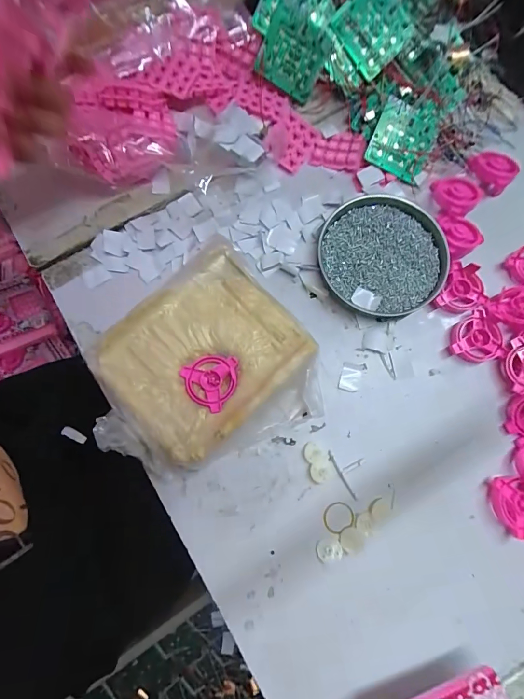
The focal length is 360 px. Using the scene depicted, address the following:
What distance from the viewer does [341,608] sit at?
13.16 inches

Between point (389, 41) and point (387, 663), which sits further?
point (389, 41)

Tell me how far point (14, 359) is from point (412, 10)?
2.869ft

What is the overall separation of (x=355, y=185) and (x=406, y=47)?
168mm

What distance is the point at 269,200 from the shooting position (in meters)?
0.415

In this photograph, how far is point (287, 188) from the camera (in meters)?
0.420

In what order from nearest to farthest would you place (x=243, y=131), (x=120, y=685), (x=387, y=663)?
(x=387, y=663), (x=243, y=131), (x=120, y=685)

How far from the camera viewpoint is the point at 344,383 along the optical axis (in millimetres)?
373

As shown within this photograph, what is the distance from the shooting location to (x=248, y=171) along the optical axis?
0.402 m

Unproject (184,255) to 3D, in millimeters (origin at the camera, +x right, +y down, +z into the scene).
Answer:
(-88, -107, 404)

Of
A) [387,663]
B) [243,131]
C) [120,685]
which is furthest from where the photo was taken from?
[120,685]

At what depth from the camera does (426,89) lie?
0.395m

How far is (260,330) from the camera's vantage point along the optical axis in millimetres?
362

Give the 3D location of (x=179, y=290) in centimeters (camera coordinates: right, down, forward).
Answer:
(-8.6, -6.1, 36.9)

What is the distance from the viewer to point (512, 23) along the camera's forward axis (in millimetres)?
422

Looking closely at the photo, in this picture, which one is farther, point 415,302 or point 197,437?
point 415,302

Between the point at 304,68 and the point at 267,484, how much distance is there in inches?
18.24

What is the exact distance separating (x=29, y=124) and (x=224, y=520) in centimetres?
37.5

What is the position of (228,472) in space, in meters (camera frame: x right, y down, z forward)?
(-0.034, 0.123, 0.356)

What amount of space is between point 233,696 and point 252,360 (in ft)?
2.035

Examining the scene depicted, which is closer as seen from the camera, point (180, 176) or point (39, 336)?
point (180, 176)

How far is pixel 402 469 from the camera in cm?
35.5

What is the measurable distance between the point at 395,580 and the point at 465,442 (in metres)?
0.150
